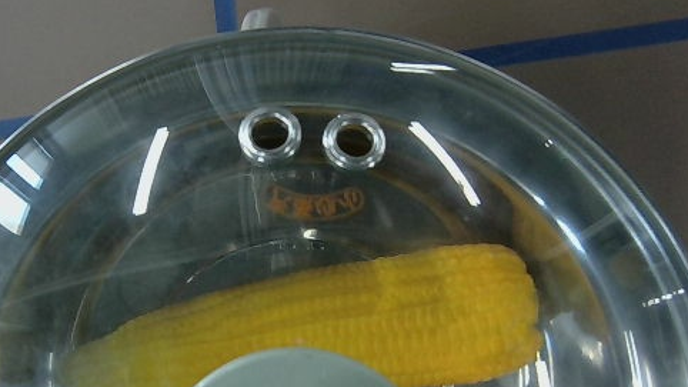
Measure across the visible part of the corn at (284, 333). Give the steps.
Actual span ≈ 17.0 cm
Edge pixels: (70, 356), (537, 306)
Span in the image = sqrt((537 - 70)^2 + (356 - 306)^2) = 470 px
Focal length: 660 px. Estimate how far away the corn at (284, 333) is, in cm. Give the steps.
Distance from the camera = focal length * actual span / span in the image = 660 * 17.0 / 470 = 23.9 cm
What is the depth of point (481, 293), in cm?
22.5
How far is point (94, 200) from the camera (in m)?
0.222
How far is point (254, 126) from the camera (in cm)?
21.6
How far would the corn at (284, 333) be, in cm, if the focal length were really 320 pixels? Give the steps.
Distance from the camera = focal length * actual span / span in the image = 320 * 17.0 / 470 = 11.6 cm
